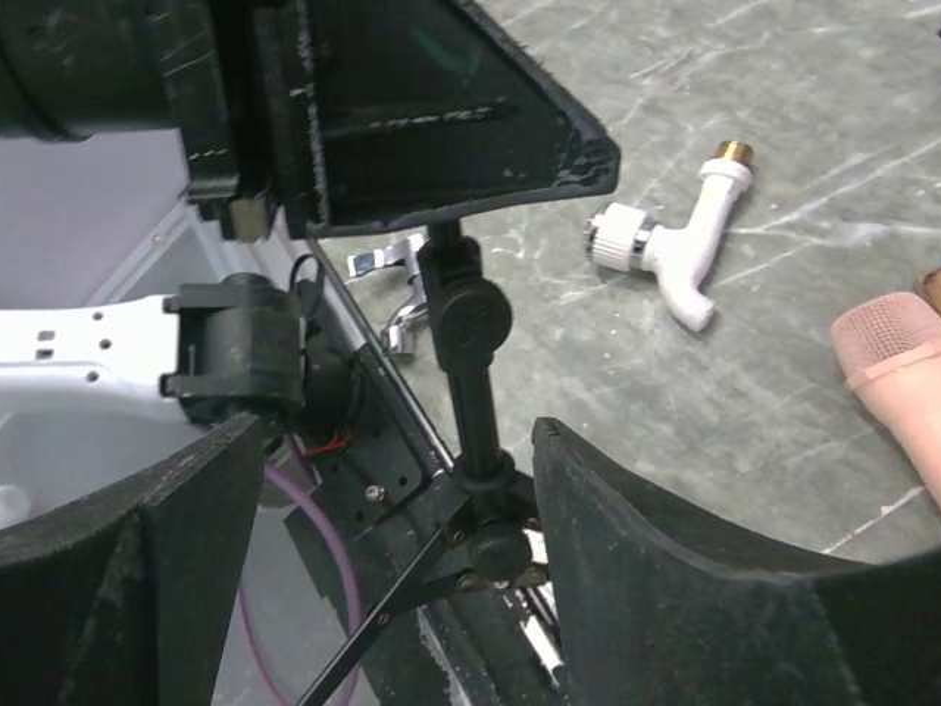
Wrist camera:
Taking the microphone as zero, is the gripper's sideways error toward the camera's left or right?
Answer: left
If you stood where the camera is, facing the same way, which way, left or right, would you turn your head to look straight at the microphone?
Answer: right
